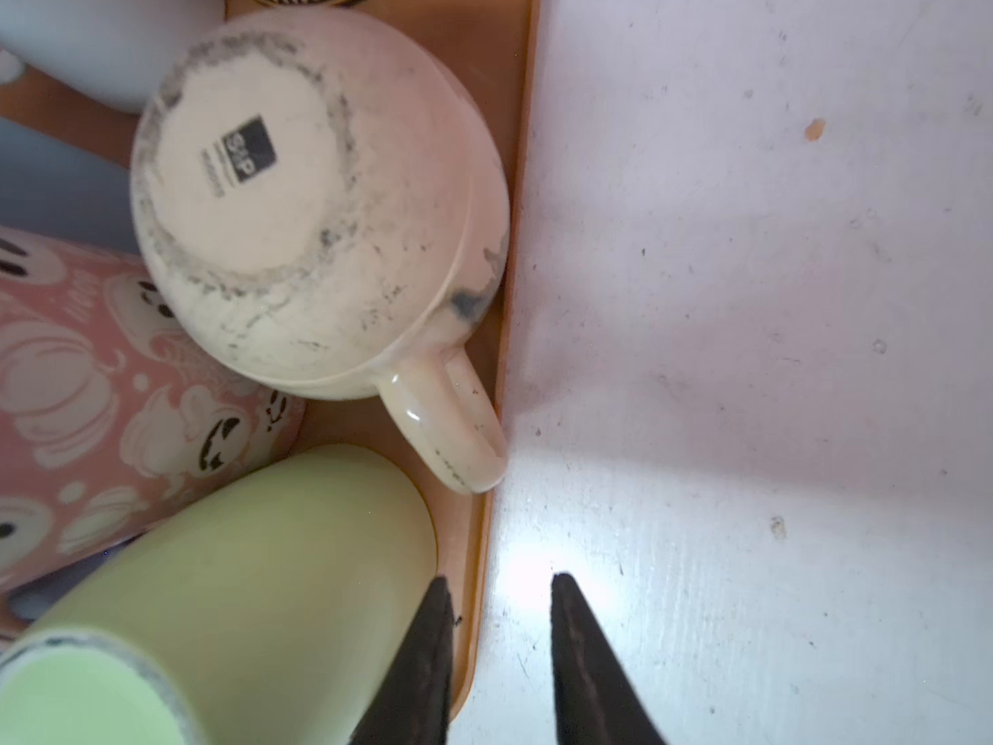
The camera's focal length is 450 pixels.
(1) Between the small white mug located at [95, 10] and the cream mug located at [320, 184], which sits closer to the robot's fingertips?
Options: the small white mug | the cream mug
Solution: the cream mug
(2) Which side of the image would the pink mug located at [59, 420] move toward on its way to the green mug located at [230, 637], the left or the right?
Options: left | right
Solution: right
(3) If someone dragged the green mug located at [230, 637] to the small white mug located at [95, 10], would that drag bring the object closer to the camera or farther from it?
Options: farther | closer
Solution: farther
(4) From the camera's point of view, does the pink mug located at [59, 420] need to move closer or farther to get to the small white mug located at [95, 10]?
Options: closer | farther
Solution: farther
